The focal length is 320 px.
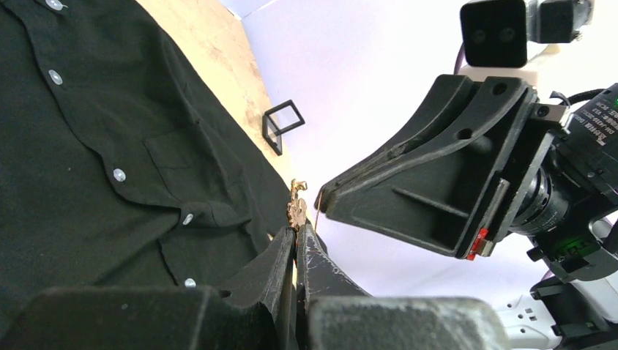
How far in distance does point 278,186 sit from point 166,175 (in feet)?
0.98

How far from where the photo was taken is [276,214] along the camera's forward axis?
563 mm

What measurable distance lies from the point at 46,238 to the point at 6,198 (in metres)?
0.03

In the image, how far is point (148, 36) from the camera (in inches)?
13.41

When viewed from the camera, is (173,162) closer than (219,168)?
Yes

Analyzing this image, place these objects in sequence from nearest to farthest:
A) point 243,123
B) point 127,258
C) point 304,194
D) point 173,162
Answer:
point 127,258 < point 173,162 < point 243,123 < point 304,194

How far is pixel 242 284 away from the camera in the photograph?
0.261ft

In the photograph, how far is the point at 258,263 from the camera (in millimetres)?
96

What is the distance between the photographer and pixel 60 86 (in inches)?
10.02

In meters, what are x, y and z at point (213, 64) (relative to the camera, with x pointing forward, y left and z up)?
(0.556, 0.168, 0.195)

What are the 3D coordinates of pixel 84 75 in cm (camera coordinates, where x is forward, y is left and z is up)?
(27.9, 19.9, 8.8)

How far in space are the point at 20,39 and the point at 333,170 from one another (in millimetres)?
612

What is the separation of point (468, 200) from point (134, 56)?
1.128 feet

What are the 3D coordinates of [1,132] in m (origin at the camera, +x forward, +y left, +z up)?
(0.203, 0.197, 0.027)

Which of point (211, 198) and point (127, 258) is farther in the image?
point (211, 198)

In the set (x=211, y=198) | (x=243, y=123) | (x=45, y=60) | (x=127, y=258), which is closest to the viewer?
(x=127, y=258)

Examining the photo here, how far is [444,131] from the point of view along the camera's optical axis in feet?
0.55

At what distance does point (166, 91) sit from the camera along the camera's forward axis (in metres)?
0.35

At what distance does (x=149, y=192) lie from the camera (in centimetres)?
30.1

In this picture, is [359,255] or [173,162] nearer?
[173,162]

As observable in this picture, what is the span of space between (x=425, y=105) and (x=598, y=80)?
0.66m

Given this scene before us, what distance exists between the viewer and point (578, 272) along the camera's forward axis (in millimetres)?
236

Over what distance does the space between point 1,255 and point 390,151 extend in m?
0.22
